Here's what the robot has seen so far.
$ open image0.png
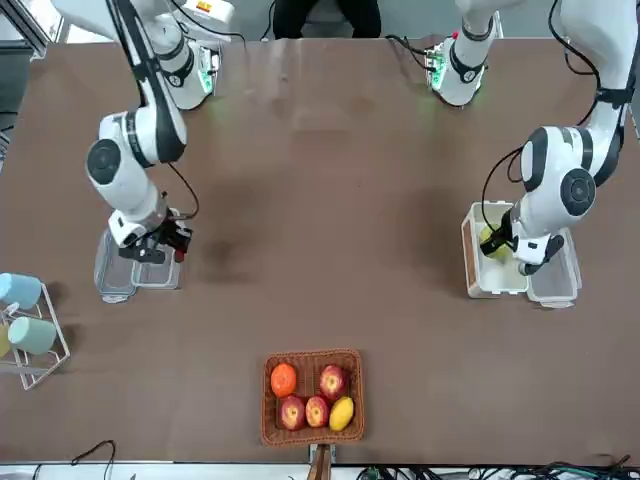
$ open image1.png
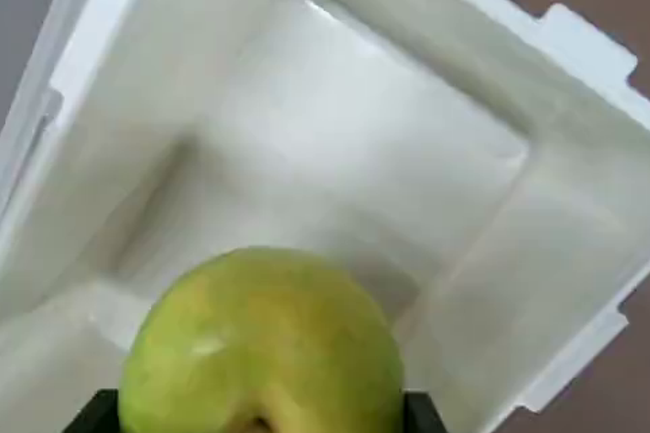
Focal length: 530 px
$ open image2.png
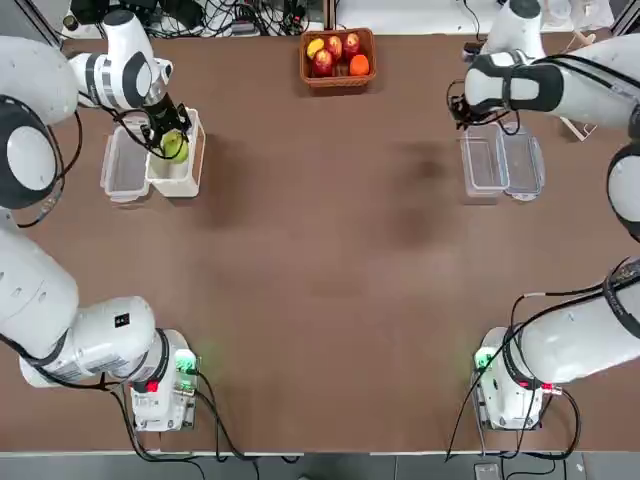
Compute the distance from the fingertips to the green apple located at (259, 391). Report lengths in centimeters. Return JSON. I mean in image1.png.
{"value_cm": 4}

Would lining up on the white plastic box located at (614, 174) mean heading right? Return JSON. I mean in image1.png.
{"value": true}

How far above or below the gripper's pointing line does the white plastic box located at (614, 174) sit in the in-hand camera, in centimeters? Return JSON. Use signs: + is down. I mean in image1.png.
{"down_cm": -7}

